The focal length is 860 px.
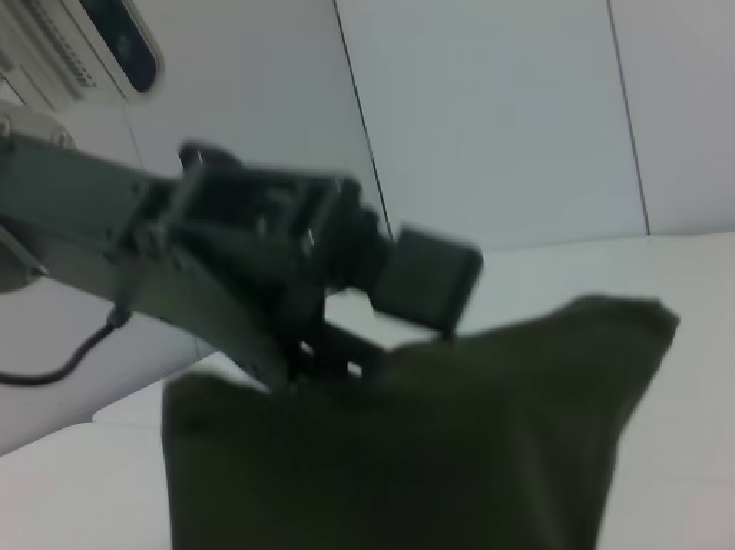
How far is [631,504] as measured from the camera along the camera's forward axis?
470 millimetres

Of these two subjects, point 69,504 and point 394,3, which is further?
point 394,3

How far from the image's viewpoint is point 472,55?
1.150 m

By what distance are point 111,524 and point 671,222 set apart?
730 mm

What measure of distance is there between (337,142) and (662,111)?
0.453m

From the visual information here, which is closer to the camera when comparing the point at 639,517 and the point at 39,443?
the point at 639,517

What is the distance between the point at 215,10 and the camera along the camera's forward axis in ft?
3.659

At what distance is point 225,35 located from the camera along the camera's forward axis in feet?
3.692

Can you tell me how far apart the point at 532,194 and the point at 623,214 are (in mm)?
126

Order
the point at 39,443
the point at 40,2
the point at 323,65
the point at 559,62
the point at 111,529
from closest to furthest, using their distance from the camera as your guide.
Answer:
the point at 40,2
the point at 111,529
the point at 39,443
the point at 559,62
the point at 323,65

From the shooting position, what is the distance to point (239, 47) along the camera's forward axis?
114.2cm

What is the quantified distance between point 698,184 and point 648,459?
577 mm

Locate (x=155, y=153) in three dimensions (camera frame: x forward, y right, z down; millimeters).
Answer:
(1040, -255, -146)

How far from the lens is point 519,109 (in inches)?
44.45

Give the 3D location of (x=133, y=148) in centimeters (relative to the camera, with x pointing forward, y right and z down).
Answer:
(102.0, -27.5, -14.9)

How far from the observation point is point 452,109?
3.914 ft

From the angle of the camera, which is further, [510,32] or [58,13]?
[510,32]

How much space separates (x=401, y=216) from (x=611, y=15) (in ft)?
1.392

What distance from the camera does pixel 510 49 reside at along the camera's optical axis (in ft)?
3.646

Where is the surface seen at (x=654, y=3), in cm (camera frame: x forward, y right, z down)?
(98.4, 31.6, -30.0)

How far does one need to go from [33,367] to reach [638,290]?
0.630 m

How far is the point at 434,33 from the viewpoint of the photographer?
3.859ft

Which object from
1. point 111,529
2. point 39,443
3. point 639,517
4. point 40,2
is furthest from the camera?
point 39,443
